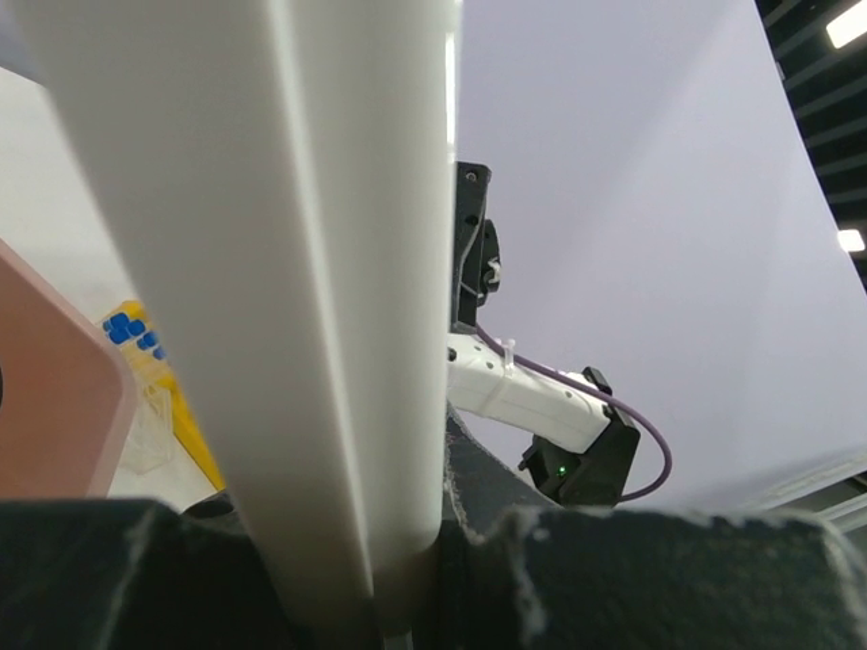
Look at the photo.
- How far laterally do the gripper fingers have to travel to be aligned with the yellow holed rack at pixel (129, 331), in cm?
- Left: 23.0 cm.
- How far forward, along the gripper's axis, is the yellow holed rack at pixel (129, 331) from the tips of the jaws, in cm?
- ~20.8 cm.
